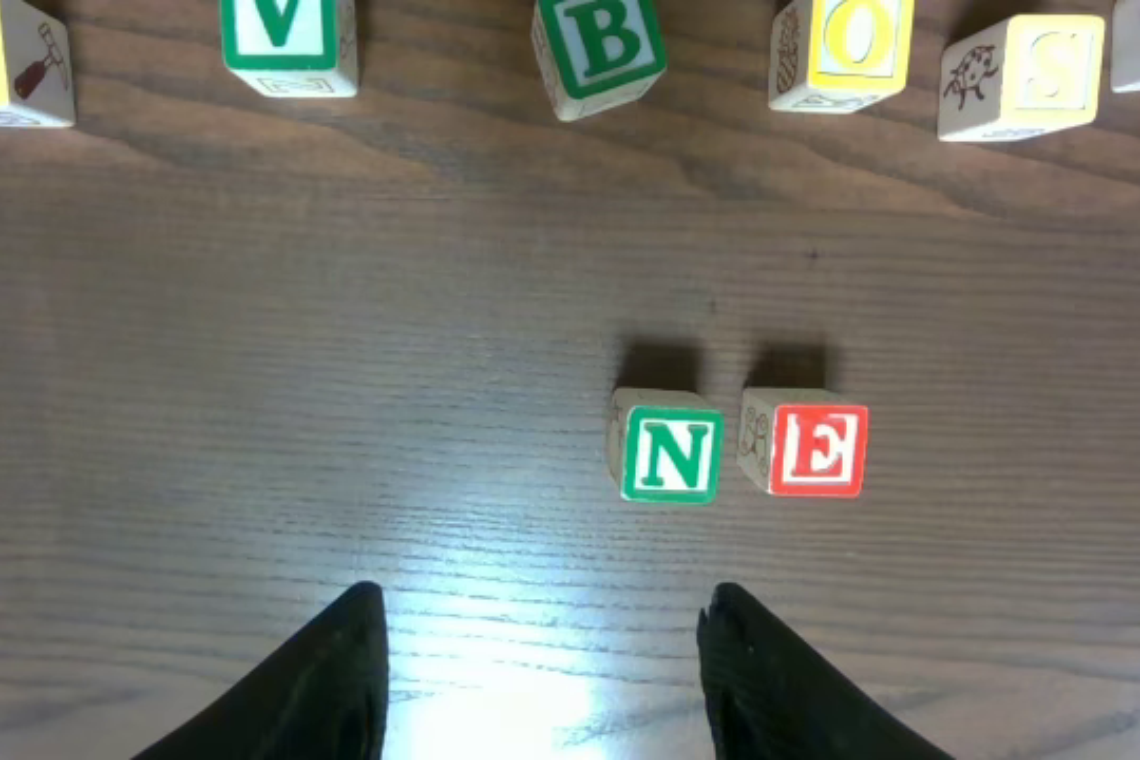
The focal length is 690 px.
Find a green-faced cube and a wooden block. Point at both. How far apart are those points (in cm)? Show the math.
Green-faced cube: at (598, 34), depth ≈ 18.8 cm
Wooden block: at (803, 429), depth ≈ 21.2 cm
Gap in the image plane ≈ 12.8 cm
Depth gap = 21.2 − 18.8 = 2.4 cm
Total distance = √(gap in the image plane² + depth gap²) = √(12.8² + 2.4²) = 13.0 cm
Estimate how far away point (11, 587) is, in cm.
23.3
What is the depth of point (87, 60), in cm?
20.7
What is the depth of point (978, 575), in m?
0.26
